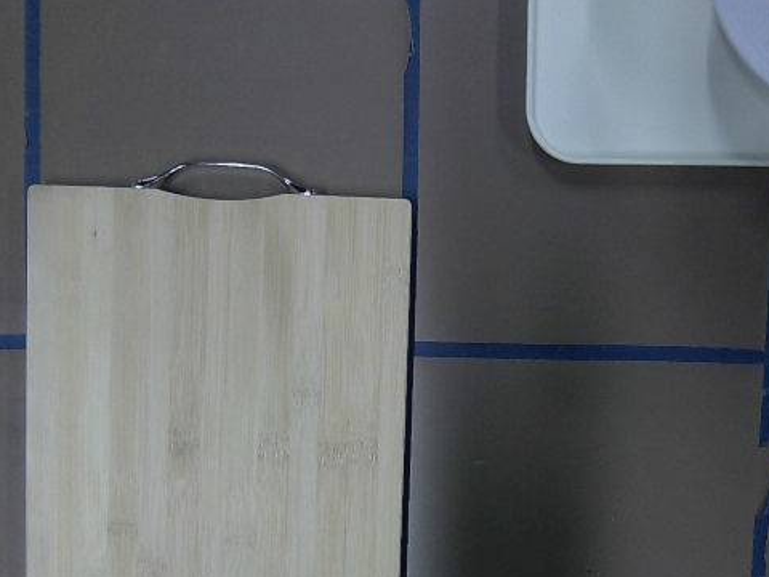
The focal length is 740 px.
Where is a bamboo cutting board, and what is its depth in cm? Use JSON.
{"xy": [217, 343], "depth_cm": 46.5}
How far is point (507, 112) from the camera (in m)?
0.472
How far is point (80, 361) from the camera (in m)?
0.465
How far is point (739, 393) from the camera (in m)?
0.486
